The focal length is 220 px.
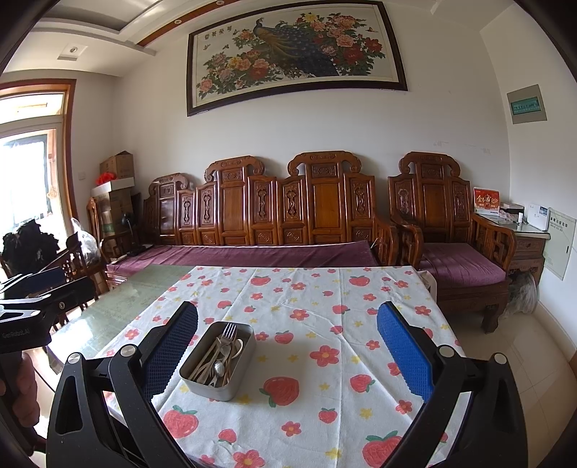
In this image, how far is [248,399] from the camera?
36.6cm

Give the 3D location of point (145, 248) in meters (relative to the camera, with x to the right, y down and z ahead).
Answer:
(-1.302, 0.048, 1.741)

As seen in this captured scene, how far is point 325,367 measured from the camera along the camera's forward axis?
436mm

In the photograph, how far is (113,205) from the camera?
1597mm

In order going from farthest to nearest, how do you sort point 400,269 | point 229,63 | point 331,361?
point 229,63, point 400,269, point 331,361

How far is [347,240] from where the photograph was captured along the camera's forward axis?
4.913ft

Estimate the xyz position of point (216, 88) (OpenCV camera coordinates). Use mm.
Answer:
(-590, -1284, 1452)

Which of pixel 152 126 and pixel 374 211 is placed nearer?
pixel 374 211

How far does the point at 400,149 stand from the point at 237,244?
1414mm

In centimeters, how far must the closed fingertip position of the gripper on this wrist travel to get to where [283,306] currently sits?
58.6

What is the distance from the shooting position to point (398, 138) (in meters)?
1.325

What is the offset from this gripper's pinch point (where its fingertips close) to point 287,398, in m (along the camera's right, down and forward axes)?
(0.000, 0.275, 0.236)

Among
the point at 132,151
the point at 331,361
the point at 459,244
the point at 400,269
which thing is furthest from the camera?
the point at 132,151

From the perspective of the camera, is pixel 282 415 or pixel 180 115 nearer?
pixel 282 415

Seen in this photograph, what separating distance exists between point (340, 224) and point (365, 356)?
1135 mm

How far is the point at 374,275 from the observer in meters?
0.816

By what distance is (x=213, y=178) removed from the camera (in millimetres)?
1682

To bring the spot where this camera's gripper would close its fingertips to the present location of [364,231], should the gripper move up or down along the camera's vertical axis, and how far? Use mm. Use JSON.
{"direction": "up", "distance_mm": 114}

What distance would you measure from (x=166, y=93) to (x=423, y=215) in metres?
2.470

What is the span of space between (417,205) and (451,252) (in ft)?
1.398

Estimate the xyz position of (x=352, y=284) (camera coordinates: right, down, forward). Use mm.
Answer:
(237, 152, 769)

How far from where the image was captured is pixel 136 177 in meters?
1.887

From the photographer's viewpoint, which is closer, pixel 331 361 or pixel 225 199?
pixel 331 361

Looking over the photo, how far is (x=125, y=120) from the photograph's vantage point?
172.0cm

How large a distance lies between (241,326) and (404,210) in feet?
4.376

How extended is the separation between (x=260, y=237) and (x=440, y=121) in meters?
1.672

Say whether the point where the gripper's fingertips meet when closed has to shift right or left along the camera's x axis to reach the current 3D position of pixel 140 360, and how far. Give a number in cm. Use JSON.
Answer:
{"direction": "left", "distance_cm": 5.8}
